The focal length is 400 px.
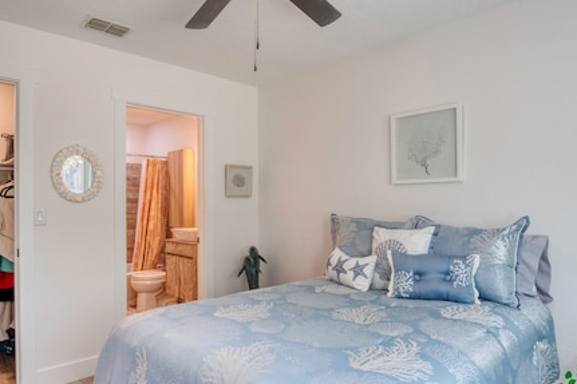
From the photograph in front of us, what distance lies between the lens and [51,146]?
9.01ft

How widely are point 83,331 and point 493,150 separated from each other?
3.11m

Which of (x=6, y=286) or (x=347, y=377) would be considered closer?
(x=347, y=377)

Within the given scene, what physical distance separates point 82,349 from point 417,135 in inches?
114

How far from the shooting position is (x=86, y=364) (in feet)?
9.42

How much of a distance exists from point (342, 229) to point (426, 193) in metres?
0.64

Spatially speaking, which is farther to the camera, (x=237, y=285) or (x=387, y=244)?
(x=237, y=285)

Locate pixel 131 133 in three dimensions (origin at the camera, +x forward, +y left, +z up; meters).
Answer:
(5.59, 2.22, 0.82)

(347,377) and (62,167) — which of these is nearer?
(347,377)

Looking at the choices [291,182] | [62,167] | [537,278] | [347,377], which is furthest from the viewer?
[291,182]

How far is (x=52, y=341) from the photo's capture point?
2722 mm

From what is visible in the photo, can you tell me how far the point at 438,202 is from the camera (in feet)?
9.14

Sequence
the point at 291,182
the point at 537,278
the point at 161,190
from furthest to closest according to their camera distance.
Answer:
1. the point at 161,190
2. the point at 291,182
3. the point at 537,278

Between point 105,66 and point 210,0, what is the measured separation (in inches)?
60.0

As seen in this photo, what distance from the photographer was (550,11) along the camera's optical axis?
7.76ft

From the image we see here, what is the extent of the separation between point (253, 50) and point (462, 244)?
6.70 ft

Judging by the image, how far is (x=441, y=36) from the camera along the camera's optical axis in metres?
2.80

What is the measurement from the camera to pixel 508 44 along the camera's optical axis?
2517 millimetres

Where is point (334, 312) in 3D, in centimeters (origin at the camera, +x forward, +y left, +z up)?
(194, -22, -59)

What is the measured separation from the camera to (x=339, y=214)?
132 inches

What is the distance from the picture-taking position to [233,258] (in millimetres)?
3857

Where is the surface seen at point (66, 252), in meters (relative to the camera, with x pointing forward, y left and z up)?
(2.80, 1.60, -0.44)

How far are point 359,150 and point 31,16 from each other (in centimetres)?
244
